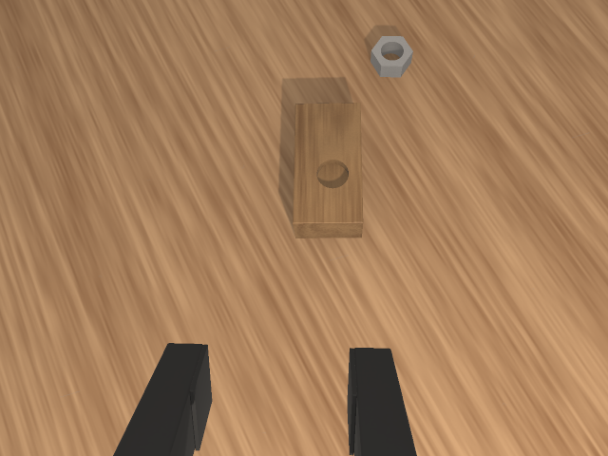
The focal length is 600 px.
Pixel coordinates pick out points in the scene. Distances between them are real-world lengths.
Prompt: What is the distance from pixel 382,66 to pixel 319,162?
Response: ~9.5 centimetres.

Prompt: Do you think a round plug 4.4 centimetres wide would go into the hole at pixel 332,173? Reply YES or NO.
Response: NO.

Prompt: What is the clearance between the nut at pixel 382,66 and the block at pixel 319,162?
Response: ~4.1 centimetres.

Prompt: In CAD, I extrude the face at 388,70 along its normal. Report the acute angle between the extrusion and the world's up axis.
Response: ~89 deg.

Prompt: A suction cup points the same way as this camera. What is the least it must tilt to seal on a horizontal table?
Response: ~21 deg.

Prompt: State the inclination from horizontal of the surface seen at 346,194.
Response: ~0 deg.

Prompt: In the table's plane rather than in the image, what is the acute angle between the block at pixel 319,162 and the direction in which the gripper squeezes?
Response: ~89 deg.

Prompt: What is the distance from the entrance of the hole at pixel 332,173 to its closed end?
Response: ~0.7 centimetres.

